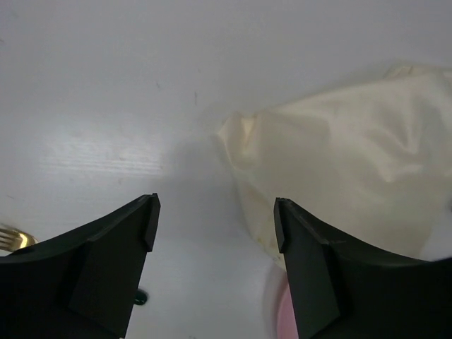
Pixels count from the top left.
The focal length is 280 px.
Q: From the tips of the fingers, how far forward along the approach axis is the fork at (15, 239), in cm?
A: About 4.9 cm along the axis.
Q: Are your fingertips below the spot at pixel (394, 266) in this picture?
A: No.
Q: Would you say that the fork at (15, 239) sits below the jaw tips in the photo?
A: Yes.
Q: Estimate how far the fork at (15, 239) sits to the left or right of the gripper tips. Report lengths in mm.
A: It's 224 mm left.
